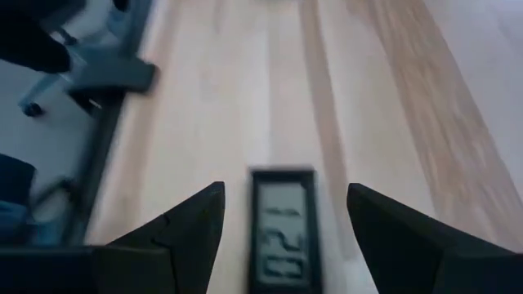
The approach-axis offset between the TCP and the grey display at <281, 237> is 5 mm.
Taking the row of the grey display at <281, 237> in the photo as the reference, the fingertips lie above it.
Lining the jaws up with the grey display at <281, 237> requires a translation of 1 mm to the left and 26 mm down.
